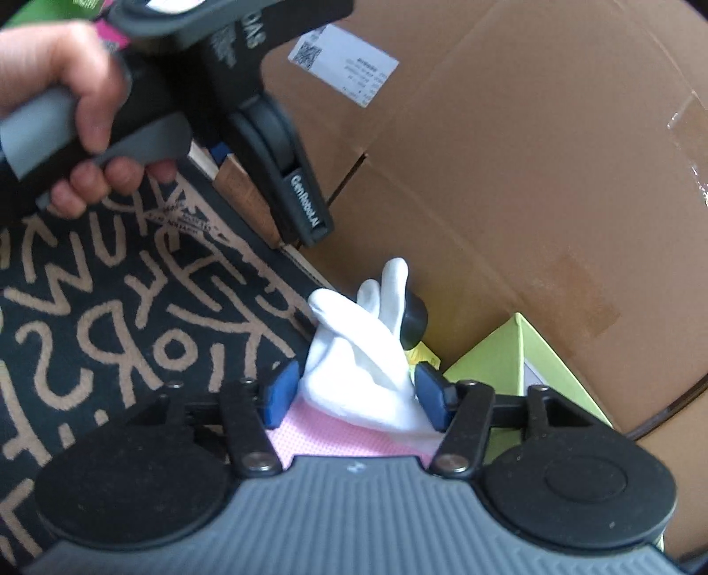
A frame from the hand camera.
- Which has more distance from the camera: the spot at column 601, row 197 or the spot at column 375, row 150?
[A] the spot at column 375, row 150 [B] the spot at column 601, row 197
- A
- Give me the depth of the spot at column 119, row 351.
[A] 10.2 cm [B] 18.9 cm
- A
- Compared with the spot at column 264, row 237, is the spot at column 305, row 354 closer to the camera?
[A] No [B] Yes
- B
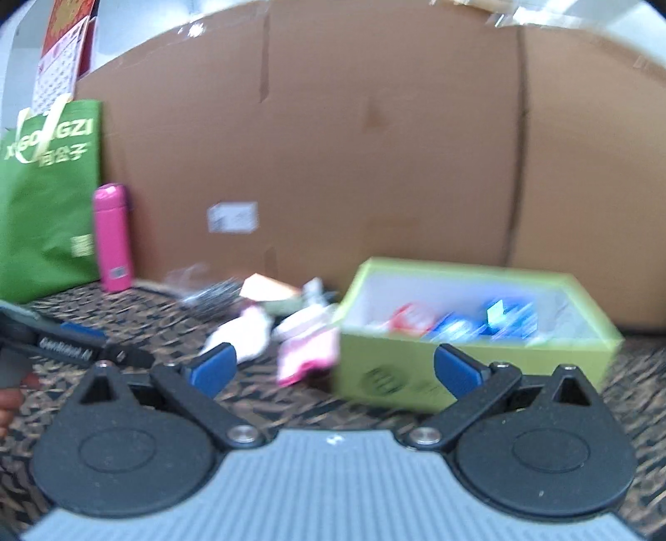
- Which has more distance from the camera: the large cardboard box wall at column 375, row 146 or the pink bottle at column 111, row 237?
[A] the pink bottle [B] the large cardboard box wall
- A
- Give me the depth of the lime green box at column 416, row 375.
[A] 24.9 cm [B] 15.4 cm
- A
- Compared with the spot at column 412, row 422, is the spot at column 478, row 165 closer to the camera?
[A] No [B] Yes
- A
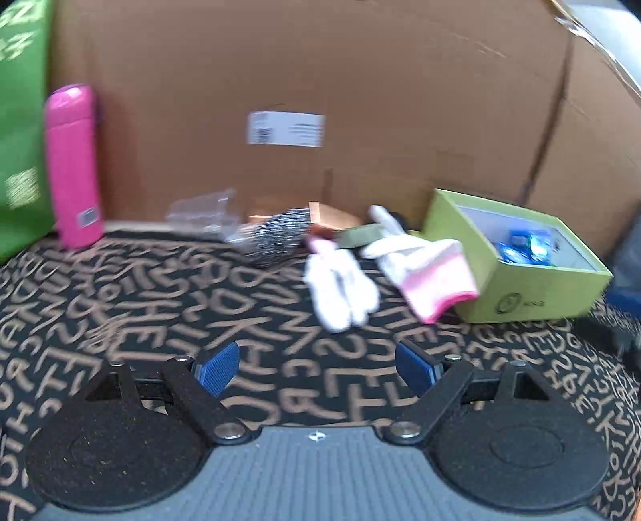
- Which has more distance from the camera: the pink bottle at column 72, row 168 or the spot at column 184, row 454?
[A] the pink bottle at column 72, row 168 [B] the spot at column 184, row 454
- A
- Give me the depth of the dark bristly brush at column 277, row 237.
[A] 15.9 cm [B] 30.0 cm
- B
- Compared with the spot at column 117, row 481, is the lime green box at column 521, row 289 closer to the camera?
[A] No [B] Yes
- A
